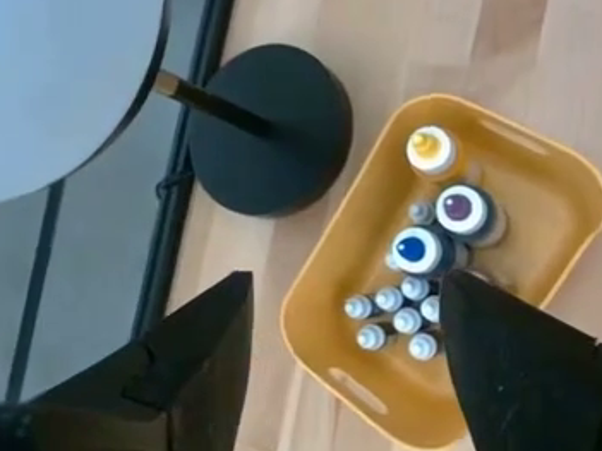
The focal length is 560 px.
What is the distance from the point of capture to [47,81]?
8.80 inches

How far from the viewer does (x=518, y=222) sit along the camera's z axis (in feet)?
1.299

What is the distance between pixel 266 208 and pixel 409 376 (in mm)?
174

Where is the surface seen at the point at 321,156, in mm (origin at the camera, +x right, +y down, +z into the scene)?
(17, -56, 449)

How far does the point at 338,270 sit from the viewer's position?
42.1 centimetres

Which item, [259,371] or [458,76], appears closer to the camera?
[458,76]

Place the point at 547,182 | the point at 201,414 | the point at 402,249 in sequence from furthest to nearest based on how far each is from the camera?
the point at 547,182
the point at 402,249
the point at 201,414

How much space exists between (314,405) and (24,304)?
65.36 inches

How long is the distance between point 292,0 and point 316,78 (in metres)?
0.101

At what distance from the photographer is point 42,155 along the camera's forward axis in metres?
0.240

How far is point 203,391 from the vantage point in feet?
0.237

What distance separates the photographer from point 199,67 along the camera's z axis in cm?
52.3

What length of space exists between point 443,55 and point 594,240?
0.588ft

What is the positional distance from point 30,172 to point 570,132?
345mm

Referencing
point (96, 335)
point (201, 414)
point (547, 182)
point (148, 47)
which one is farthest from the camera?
point (96, 335)

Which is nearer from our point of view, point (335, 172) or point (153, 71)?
point (153, 71)

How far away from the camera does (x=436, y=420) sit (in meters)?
0.368

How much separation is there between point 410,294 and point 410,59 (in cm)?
19.4

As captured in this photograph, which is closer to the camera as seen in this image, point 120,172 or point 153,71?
point 153,71

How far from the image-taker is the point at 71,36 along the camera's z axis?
0.722 feet

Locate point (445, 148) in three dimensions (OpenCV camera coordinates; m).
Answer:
(0.086, -0.046, 0.332)

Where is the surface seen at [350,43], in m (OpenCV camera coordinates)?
(0.043, -0.157, 0.474)

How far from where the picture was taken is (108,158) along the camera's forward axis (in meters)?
1.719
